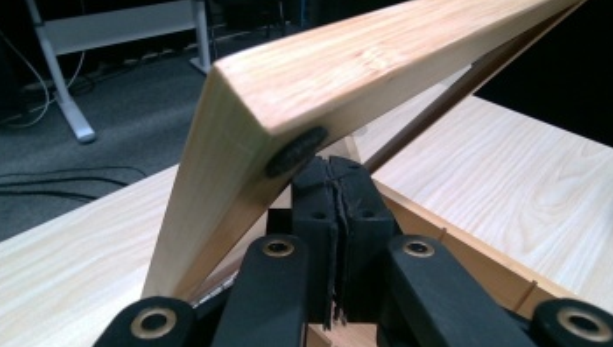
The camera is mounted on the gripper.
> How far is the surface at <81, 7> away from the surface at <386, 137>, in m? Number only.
1.73
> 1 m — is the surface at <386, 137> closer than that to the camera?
Yes
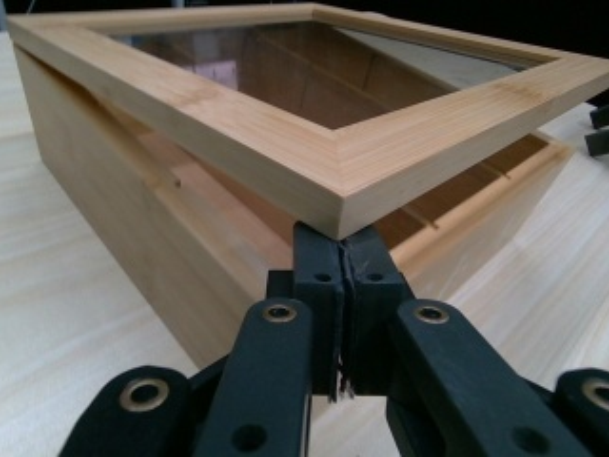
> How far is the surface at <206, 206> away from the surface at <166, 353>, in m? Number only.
0.08
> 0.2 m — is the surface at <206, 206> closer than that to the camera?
Yes
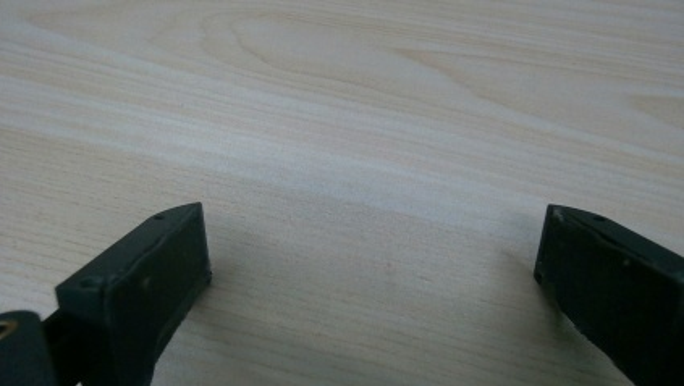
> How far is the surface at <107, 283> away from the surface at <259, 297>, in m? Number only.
0.05
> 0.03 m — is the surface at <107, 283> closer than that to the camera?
No
